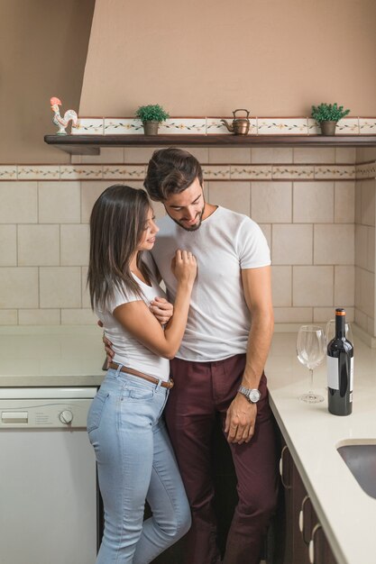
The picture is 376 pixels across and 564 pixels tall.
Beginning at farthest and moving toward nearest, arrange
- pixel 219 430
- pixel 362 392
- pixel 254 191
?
pixel 254 191 > pixel 219 430 > pixel 362 392

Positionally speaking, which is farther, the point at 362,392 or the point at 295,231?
the point at 295,231

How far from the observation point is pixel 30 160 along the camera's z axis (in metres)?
3.03

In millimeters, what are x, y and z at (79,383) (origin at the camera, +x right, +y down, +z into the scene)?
(-381, 357, 2396)

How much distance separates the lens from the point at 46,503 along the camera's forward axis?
95.6 inches

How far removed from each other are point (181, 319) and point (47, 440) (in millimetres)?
740

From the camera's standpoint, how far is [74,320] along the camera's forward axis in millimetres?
3100

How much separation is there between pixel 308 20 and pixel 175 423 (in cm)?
160

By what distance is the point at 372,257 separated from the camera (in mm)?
2783

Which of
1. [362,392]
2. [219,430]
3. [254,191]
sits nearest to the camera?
[362,392]

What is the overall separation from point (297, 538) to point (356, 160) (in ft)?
5.54

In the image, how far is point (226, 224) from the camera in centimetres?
214

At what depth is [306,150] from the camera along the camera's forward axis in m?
3.00

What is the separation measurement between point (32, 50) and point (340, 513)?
2426 mm

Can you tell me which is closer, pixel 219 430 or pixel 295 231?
pixel 219 430

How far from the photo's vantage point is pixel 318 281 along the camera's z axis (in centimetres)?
308

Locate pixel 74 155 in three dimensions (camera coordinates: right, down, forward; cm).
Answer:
(-50, -56, 301)

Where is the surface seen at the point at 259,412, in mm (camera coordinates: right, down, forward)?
(224, 410, 2143)

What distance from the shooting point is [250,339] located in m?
2.11

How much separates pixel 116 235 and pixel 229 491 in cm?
118

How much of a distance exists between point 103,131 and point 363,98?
3.31ft

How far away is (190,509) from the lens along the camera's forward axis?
2248mm
